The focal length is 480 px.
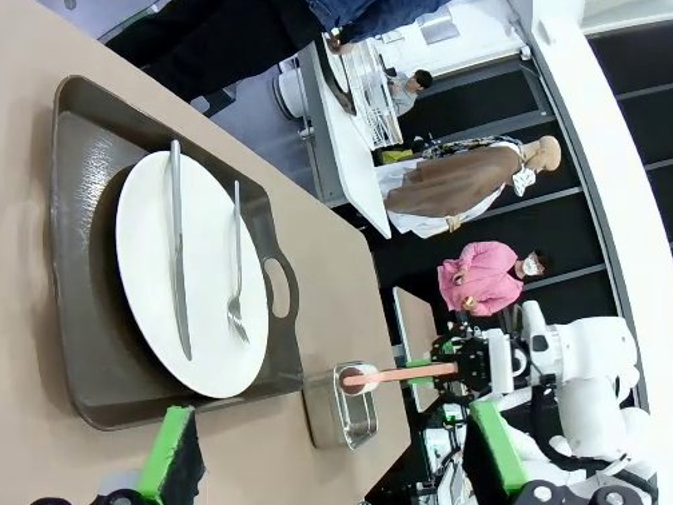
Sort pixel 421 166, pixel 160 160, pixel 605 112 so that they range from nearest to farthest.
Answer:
pixel 160 160 → pixel 421 166 → pixel 605 112

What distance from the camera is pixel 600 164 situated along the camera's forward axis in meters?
3.99

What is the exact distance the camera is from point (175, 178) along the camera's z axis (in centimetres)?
46.7

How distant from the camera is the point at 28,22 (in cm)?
33.2

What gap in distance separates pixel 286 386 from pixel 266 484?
130mm

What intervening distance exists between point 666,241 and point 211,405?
4496 millimetres

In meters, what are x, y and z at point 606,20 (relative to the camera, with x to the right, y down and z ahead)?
(2.697, -2.352, 3.951)

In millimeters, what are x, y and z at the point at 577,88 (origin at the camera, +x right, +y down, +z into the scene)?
(2313, -1598, 4107)

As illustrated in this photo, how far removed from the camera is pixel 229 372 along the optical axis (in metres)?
0.47

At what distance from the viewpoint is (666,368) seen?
3.53 metres

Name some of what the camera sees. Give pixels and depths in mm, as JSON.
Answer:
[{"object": "dark handled tray", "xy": [80, 209], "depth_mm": 358}, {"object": "white plate", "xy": [187, 275], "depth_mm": 462}]

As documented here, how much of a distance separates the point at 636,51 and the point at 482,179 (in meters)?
3.40

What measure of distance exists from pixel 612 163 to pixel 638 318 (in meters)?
1.43

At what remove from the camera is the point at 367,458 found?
0.86m

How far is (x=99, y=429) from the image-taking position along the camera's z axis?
0.29m

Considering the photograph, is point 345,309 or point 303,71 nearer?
point 345,309

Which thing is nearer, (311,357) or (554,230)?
(311,357)

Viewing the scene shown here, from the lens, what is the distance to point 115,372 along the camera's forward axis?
0.35 metres
